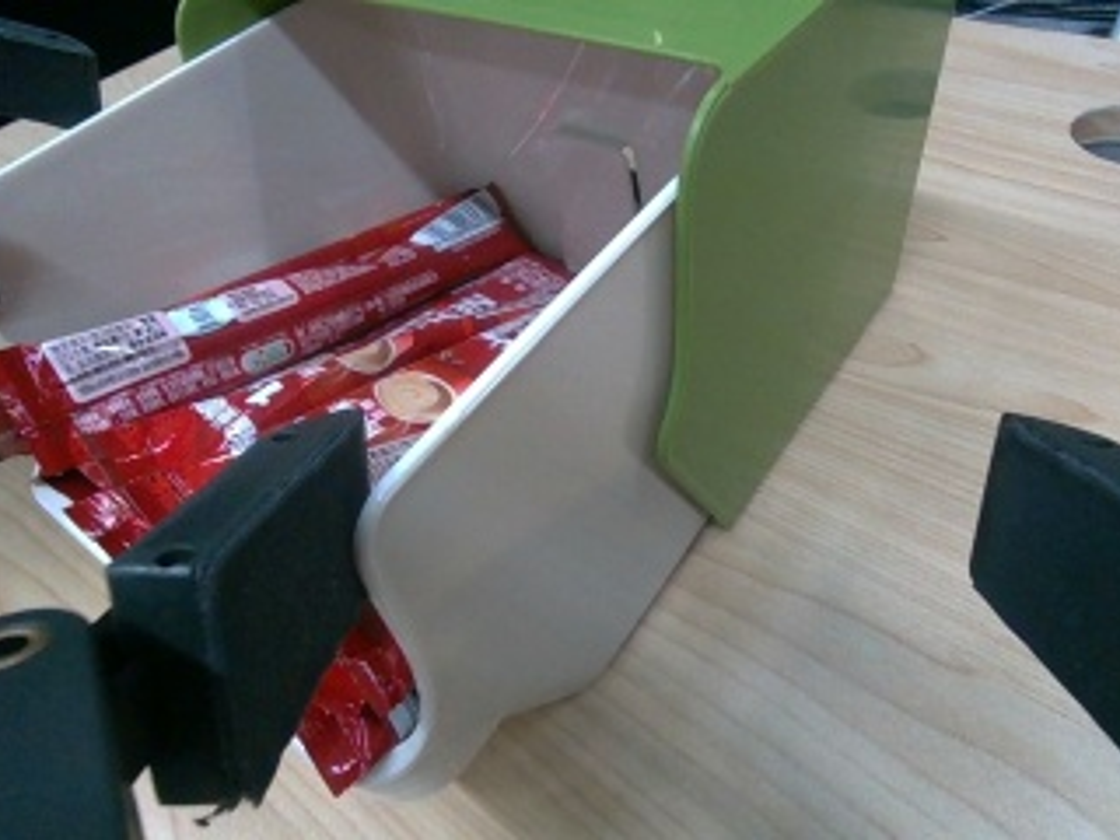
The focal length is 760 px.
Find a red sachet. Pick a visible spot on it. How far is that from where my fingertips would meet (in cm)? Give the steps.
Where the fingertips would meet: pixel (657, 463), depth ≈ 11.2 cm
Red sachet: pixel (85, 379), depth ≈ 16.4 cm
Forward = object depth − fingertip depth = 16.4 − 11.2 = 5.2 cm
Right of the fingertips ≈ -12.0 cm
Down from the fingertips ≈ -1.5 cm
Straight-line distance = √(forward² + right² + down²) = √(5.2² + (-12.0)² + (-1.5)²) = 13.2 cm
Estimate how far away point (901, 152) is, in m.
0.207
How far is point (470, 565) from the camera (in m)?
0.100
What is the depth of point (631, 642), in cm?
19.3
